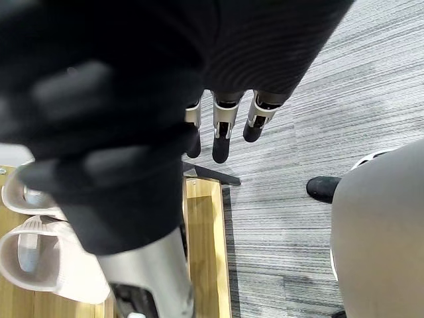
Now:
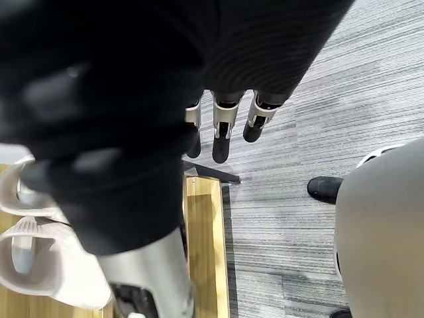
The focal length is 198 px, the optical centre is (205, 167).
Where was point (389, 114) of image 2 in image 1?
[386, 113]
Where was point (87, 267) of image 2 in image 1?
[88, 265]
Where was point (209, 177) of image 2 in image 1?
[209, 178]
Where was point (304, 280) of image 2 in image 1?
[305, 281]
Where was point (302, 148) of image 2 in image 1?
[301, 149]
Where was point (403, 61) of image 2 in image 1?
[398, 62]
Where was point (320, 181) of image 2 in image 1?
[319, 181]
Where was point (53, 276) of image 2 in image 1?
[57, 273]
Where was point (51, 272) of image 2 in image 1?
[55, 269]
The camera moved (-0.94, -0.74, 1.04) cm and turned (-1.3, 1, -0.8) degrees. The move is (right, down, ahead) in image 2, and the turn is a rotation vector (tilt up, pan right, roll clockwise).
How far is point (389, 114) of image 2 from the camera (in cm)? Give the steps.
Same point in image 1: (386, 113)
Lens distortion: small
Without the rotation = (386, 113) rotated by (1.3, -1, 0.8) degrees = (382, 112)
Disparity in x = 382 − 389 = -7 px, too small to triangulate
Estimated depth ≈ 45.8 cm
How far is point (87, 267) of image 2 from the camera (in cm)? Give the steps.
Same point in image 1: (88, 265)
Lens distortion: small
Without the rotation = (88, 265) rotated by (1.3, -1, 0.8) degrees = (83, 259)
Disparity in y = 259 − 267 = -8 px, too small to triangulate
Estimated depth ≈ 21.5 cm
